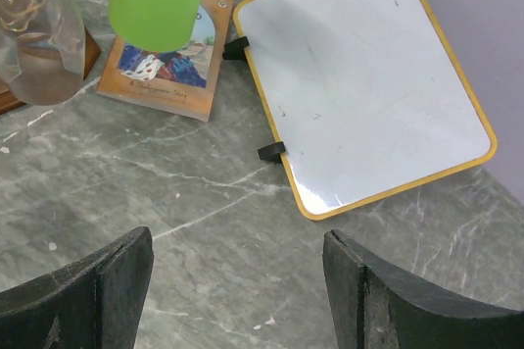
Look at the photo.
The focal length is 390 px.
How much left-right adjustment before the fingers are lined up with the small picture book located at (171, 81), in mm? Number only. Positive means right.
-93
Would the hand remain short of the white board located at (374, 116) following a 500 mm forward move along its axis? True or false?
False
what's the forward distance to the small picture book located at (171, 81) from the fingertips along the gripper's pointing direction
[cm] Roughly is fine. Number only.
30
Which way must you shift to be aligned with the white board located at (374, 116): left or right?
right
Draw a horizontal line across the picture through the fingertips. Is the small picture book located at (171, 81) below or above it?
Above
